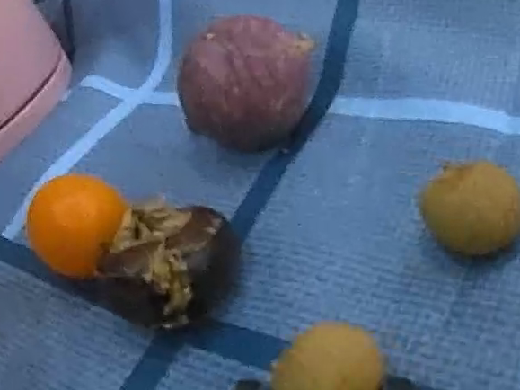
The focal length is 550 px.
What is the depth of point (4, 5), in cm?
24.4
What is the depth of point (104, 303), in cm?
17.2
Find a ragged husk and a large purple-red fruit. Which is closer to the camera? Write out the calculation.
Ragged husk: at (168, 263), depth ≈ 14.3 cm
Large purple-red fruit: at (244, 82), depth ≈ 17.6 cm
Compare the depths: 14.3 < 17.6
Closer to the camera: ragged husk
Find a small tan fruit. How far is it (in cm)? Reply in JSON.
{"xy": [325, 380], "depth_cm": 11.4}
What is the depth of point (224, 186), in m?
0.196
